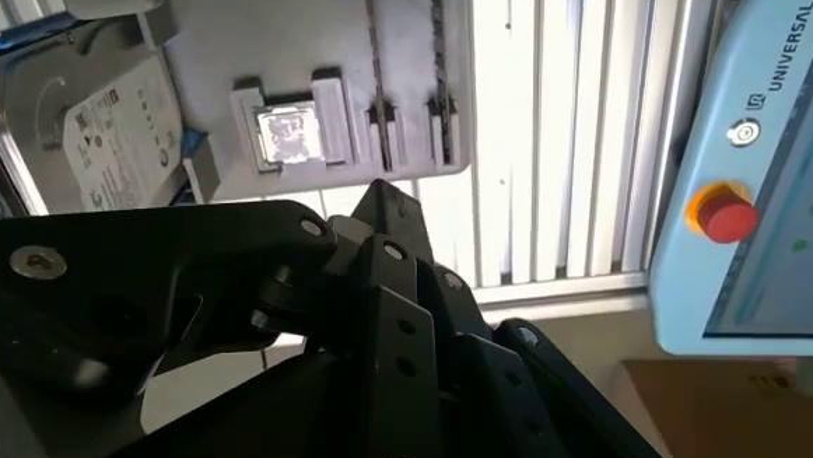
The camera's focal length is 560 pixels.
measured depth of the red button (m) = 0.319
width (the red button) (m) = 0.032
